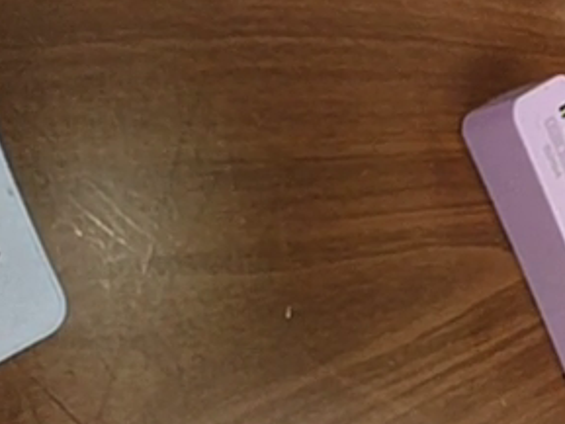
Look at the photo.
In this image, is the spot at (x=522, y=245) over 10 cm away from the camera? yes
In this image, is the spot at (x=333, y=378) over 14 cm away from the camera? yes
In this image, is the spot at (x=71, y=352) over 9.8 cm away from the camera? yes
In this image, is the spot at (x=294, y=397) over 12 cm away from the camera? yes
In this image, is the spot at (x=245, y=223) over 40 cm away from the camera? no
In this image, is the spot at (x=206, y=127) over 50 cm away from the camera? no
